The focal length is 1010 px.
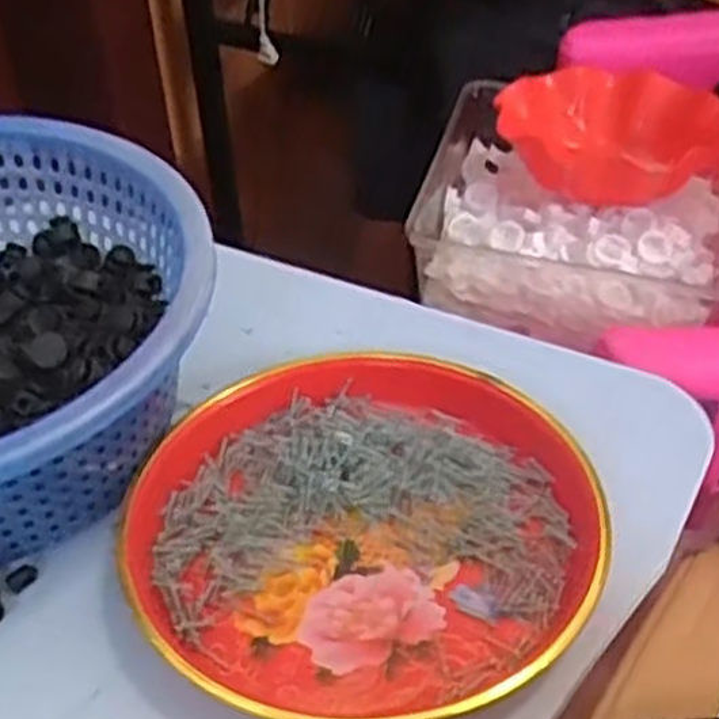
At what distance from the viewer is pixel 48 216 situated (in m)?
0.609

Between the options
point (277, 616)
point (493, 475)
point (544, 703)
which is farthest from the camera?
point (493, 475)

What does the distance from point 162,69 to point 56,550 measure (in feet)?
3.967

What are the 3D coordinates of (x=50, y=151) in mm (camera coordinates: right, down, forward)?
(-169, -111, 584)

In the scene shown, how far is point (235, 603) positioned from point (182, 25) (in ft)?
4.020

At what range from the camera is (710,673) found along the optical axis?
728 millimetres

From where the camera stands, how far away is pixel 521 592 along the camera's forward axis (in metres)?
0.453

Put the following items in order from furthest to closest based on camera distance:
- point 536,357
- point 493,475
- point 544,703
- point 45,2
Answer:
1. point 45,2
2. point 536,357
3. point 493,475
4. point 544,703

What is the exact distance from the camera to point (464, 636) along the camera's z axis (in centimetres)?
43.8

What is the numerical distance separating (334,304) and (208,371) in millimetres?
93

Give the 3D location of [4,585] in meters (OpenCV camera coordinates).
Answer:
(-0.168, 0.107, 0.469)

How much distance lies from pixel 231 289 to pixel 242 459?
0.487 feet

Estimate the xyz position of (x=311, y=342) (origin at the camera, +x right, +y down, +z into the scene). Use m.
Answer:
(-0.028, -0.008, 0.601)

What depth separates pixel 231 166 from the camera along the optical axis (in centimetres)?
162.8

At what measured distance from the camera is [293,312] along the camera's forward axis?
2.034ft

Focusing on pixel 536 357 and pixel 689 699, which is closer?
pixel 536 357

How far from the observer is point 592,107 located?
1.167 meters

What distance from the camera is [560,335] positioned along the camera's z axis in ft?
3.381

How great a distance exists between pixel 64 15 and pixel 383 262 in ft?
1.845

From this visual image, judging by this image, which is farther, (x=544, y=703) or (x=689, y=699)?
(x=689, y=699)

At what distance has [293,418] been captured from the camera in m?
0.536

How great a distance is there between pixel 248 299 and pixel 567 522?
0.823 feet
